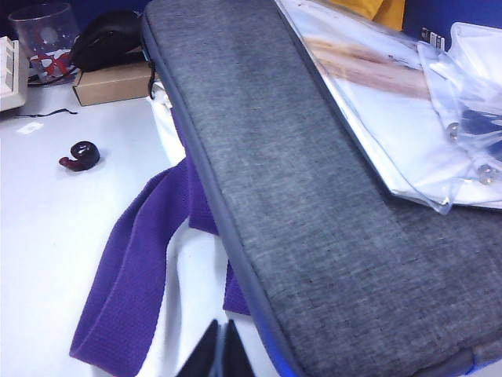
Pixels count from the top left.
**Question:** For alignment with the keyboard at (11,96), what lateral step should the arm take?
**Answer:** Left by 0.277 m.

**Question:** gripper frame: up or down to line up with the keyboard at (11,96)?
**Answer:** Down.

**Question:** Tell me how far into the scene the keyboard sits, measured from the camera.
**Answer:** 0.408 m.

